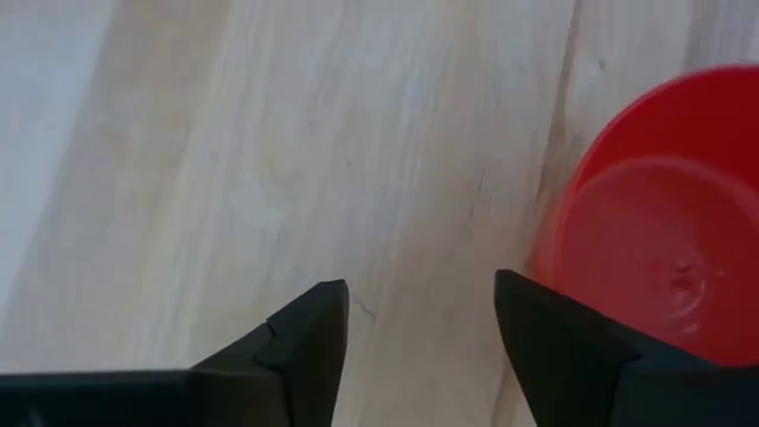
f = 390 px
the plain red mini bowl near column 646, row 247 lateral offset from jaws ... 8.6 cm right
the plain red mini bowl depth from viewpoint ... 13.8 cm
